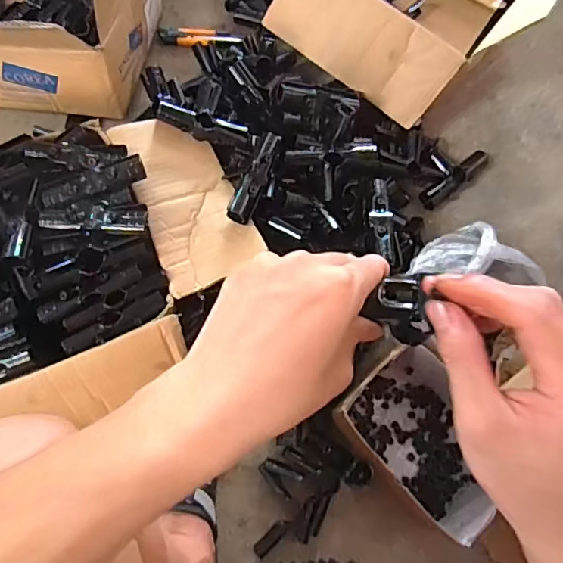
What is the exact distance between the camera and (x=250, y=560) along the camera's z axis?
69.2 cm

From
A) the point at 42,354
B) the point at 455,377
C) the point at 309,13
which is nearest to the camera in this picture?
the point at 455,377

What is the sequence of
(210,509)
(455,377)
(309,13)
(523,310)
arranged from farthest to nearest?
(309,13), (210,509), (455,377), (523,310)

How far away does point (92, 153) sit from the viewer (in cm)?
65.4

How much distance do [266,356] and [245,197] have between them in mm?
440

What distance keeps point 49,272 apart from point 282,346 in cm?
44.4

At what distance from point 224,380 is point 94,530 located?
87mm

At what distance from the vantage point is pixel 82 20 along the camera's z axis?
0.731 metres

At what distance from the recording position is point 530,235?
882 mm

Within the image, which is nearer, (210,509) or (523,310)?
(523,310)

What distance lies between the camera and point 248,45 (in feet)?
2.740

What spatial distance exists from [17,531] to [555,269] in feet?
2.794

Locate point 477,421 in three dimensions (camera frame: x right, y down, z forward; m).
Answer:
(0.096, 0.068, 0.276)

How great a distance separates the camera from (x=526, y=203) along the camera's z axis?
2.959ft

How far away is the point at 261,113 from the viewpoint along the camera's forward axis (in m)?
0.757

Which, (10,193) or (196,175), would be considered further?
(196,175)

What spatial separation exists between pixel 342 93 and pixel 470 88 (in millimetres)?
309

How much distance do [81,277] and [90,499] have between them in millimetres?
410

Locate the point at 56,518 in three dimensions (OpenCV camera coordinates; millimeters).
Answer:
(-103, 106, 238)

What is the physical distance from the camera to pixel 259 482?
0.716 metres

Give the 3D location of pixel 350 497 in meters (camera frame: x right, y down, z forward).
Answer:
(0.085, 0.278, 0.719)

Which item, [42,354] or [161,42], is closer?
[42,354]

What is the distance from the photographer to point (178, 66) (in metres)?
0.889
